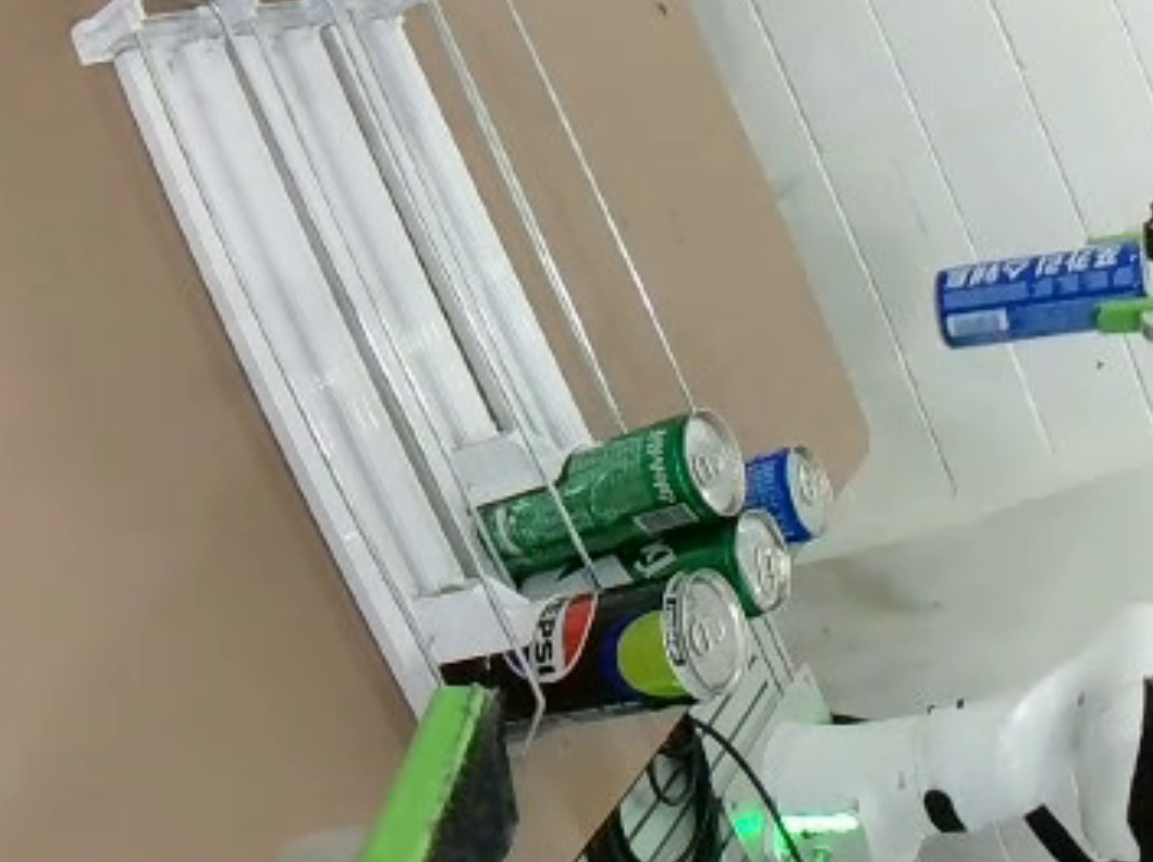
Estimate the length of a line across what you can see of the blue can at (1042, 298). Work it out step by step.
Actual size ≈ 4.7 cm
Endpoints: (1036, 257), (1048, 334)
Size in the image = √((1048 − 1036)² + (334 − 257)²) = 78 px
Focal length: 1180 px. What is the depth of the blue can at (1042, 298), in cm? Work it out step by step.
Depth = focal length × actual size / size in the image = 1180 × 4.7 / 78 = 71.1 cm
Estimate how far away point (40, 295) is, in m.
0.42
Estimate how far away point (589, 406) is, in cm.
72.3
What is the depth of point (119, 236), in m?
0.46
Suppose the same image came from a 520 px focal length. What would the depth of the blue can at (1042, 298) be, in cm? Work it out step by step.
Depth = focal length × actual size / size in the image = 520 × 4.7 / 78 = 31.3 cm
